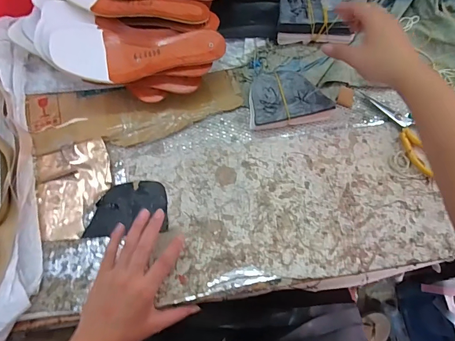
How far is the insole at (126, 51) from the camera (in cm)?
50.5
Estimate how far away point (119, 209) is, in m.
0.493
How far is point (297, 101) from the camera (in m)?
0.535
